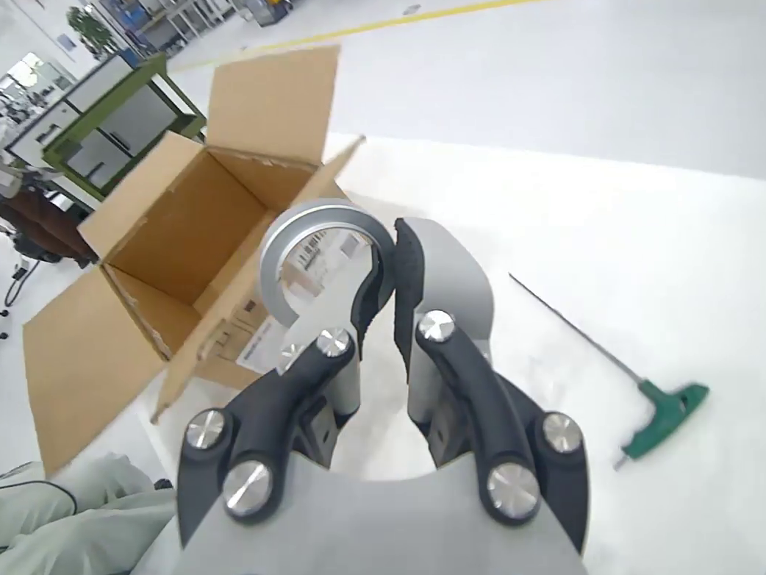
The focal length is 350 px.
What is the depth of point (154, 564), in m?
0.63
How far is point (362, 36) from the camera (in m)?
2.88
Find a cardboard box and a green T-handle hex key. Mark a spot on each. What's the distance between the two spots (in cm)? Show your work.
Cardboard box: at (176, 235), depth ~ 54.7 cm
Green T-handle hex key: at (673, 407), depth ~ 24.5 cm
Difference in the image plane ~ 56.9 cm
Depth difference = 54.7 - 24.5 = 30.2 cm
Straight-line distance = sqrt(difference in the image plane**2 + depth difference**2) = sqrt(56.9**2 + 30.2**2) = 64.4 cm
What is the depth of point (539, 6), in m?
1.97
